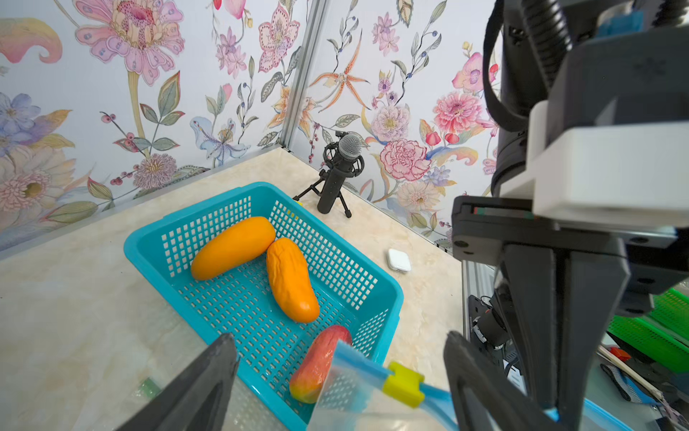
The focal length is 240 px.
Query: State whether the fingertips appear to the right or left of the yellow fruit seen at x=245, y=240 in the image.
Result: Right
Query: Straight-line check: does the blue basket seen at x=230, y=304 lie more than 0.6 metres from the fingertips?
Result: No
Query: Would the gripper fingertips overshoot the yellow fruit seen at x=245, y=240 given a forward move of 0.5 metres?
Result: Yes
